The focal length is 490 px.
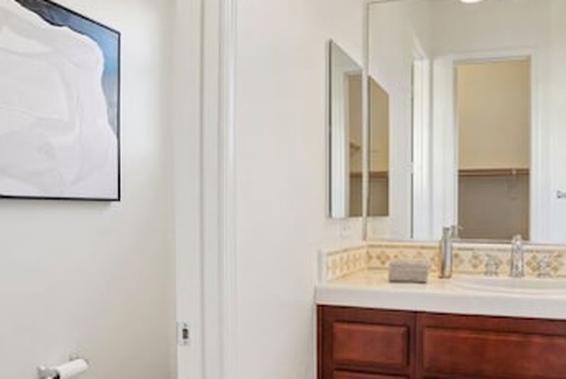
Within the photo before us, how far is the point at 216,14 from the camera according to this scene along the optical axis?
1305mm

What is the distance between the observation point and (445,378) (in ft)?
5.01

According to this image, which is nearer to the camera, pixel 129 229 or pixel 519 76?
pixel 519 76

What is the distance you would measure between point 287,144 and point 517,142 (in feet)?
3.57

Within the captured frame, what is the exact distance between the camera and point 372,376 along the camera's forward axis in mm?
1631

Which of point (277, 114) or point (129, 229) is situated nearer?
point (277, 114)

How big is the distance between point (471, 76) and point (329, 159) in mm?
780

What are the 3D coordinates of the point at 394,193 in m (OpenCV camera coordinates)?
(0.51, 0.02, 2.21)

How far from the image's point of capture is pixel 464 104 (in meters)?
2.12

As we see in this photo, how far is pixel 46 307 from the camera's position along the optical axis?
2099 millimetres

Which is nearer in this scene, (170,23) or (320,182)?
(320,182)

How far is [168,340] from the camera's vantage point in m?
2.74

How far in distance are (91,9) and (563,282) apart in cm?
228

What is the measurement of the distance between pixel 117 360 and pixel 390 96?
1.76 metres

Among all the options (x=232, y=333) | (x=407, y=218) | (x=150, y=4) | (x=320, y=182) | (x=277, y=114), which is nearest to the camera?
(x=232, y=333)

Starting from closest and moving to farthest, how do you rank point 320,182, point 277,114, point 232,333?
point 232,333
point 277,114
point 320,182

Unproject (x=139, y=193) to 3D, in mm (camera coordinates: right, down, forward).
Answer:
(-690, 29, 2599)

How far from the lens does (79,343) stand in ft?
7.29

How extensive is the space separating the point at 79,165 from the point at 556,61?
2040mm

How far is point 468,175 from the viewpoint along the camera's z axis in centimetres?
209

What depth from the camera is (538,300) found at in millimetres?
1409

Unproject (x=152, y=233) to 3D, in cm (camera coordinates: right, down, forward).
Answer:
(-65, 23, 268)

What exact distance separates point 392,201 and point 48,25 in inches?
60.6
